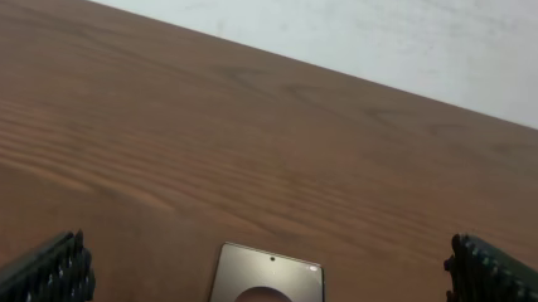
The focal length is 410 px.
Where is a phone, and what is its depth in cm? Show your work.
Pixel: (266, 300)
Edges: (212, 290), (323, 290)
Span in pixels = 323 - 212 = 111 px
Physical span ~ 7.7 cm
Depth = focal length * physical span / span in pixels = 410 * 7.7 / 111 = 28.4 cm
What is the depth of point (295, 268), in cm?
29.5
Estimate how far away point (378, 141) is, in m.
0.49
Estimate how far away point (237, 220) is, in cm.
32.5
